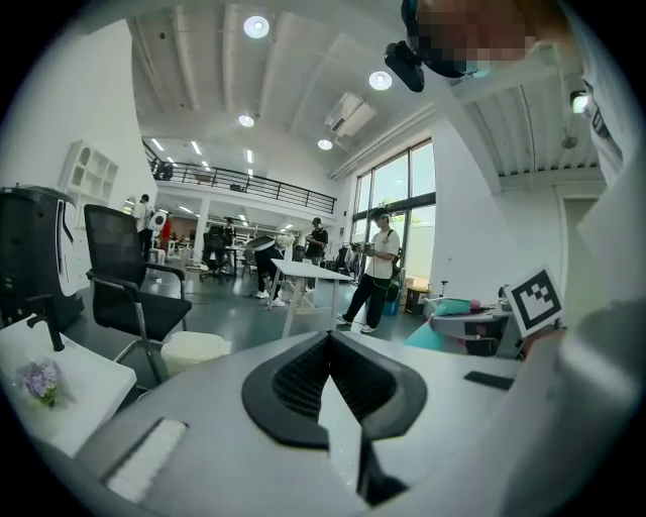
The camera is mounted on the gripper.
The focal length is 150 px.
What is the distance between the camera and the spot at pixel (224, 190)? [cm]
437.5

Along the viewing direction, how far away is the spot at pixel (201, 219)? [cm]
416.2

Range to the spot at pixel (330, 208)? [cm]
629.5

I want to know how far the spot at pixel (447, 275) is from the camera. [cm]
235.4

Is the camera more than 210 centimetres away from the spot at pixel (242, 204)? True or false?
true

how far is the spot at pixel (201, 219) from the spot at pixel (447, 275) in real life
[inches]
267.1

